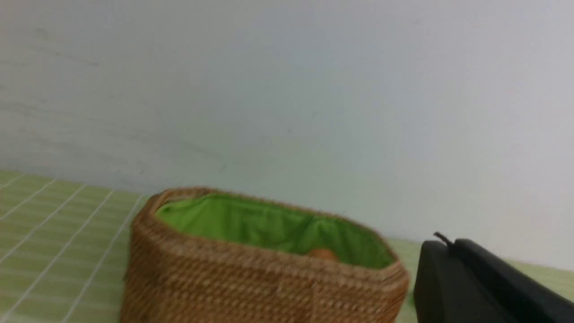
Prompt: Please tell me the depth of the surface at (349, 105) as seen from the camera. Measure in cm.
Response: 60.2 cm

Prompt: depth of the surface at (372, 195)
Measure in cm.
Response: 65.7 cm

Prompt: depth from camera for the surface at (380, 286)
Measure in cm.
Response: 36.1 cm

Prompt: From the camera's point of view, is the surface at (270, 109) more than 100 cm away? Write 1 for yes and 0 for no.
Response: 0

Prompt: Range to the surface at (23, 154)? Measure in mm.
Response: 585 mm

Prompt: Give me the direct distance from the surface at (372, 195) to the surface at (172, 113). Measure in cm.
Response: 33.5 cm

